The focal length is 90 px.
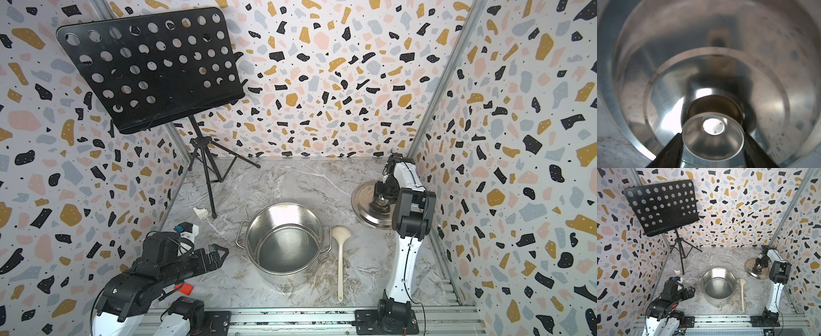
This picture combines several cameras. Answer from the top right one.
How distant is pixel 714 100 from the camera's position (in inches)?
3.79

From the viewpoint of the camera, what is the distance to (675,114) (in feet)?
0.357

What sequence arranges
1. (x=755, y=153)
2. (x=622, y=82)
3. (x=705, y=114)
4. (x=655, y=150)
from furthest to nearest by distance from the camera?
(x=655, y=150), (x=622, y=82), (x=705, y=114), (x=755, y=153)

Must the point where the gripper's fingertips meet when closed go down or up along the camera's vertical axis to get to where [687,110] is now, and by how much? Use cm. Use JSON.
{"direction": "up", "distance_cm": 2.3}

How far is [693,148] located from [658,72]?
7.9 cm

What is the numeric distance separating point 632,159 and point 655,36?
19.5cm

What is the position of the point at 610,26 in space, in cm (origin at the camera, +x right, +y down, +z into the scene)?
(-8.4, -4.6, 8.4)

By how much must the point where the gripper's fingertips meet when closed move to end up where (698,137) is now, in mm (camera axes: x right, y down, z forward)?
(-15, 1, 2)

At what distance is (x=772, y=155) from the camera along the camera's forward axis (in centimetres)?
11.1

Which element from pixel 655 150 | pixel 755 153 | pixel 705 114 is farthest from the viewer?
pixel 655 150

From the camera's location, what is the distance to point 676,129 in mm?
113

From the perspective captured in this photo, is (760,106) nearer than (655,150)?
Yes

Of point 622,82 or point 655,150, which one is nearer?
point 622,82

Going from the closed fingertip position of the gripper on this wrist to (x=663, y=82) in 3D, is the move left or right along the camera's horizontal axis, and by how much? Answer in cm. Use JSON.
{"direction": "left", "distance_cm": 5.2}

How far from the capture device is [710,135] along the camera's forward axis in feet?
0.322

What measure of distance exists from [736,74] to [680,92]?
6.1cm

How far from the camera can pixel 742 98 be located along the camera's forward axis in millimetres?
97

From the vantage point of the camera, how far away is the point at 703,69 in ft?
0.300

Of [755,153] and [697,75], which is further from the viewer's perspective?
[697,75]

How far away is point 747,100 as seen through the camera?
97 mm

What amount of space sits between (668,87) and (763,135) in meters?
0.117

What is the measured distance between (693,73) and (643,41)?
5.1cm

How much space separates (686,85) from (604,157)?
21.1 centimetres

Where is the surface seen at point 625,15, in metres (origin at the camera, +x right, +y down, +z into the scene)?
(-0.067, -0.051, 0.078)

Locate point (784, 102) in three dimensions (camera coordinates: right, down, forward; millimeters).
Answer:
(78, 18, 93)

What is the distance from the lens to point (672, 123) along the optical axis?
4.42 inches

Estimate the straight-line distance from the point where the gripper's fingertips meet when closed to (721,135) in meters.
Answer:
0.008
